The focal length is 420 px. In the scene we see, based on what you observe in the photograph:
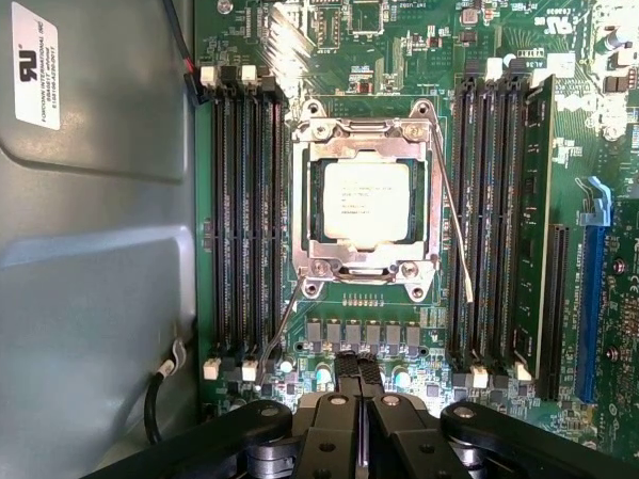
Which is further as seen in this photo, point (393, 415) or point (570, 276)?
point (570, 276)

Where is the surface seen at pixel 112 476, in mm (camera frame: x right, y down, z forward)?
(-37, 42, 74)

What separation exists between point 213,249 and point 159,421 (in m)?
0.087

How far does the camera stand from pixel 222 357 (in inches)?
8.60

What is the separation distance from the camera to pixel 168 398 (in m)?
0.204

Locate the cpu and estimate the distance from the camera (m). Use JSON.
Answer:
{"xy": [367, 203], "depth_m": 0.211}

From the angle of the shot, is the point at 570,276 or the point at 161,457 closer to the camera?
the point at 161,457

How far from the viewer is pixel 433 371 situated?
8.79 inches

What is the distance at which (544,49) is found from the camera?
20.6 cm

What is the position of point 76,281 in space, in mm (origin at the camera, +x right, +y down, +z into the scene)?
(-80, 14, 138)

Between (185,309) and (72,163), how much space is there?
0.376 ft

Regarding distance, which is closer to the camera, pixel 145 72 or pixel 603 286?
pixel 145 72

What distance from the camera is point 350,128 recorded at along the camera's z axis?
212 millimetres

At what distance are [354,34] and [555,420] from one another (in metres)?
0.228

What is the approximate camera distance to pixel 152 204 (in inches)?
7.31

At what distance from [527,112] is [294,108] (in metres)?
0.115

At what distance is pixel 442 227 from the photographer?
0.216 metres

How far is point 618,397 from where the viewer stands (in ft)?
0.610
